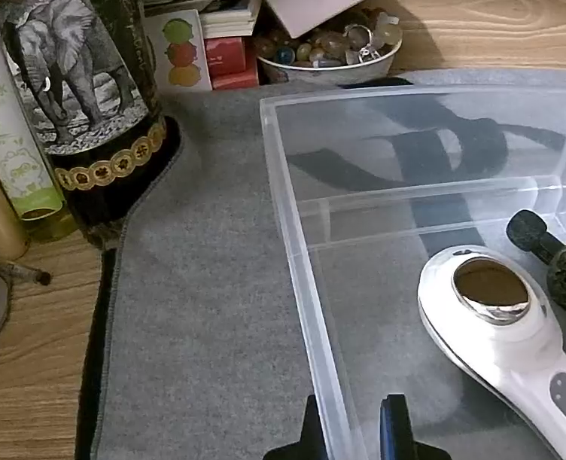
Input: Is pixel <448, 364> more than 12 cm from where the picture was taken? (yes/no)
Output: yes
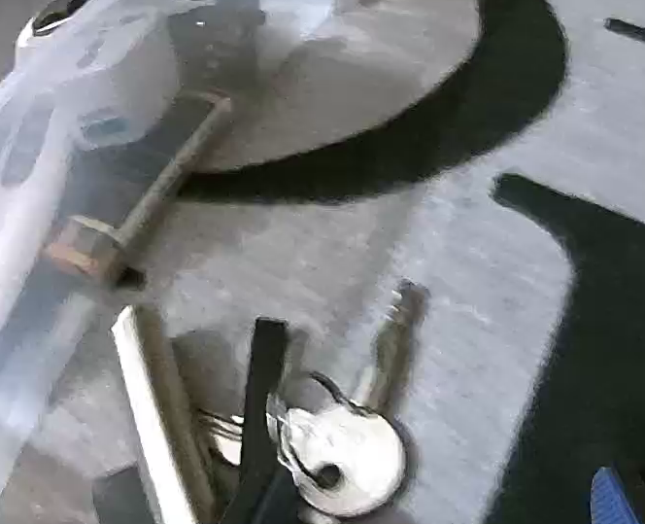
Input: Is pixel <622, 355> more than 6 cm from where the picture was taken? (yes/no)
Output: yes
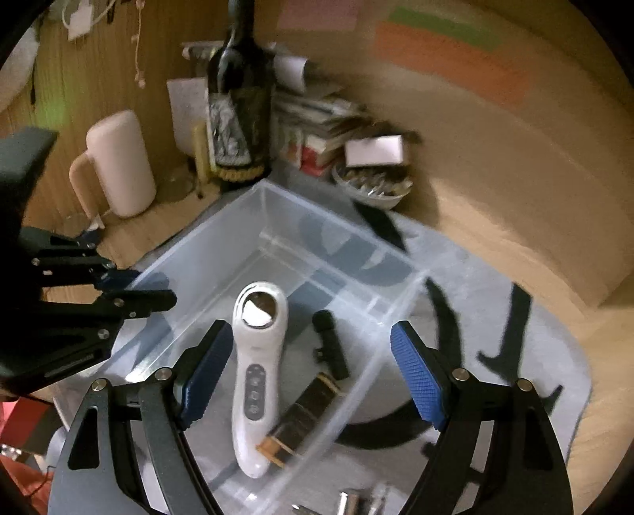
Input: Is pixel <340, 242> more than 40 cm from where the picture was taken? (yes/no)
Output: no
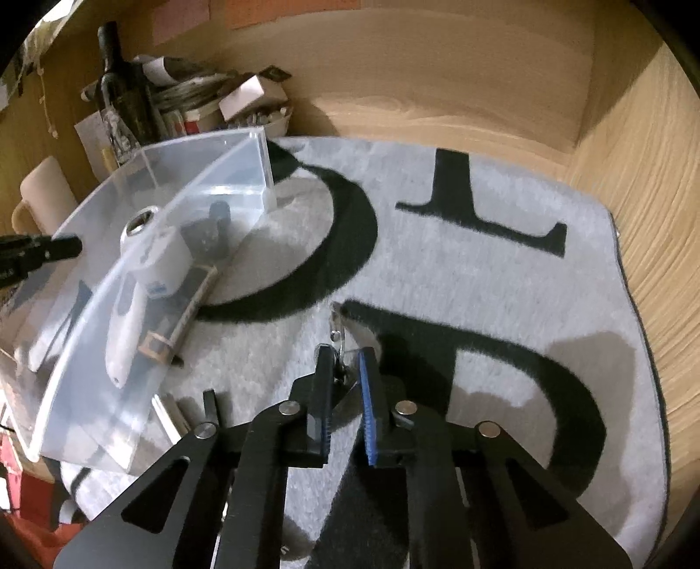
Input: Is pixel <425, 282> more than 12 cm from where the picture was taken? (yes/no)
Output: yes
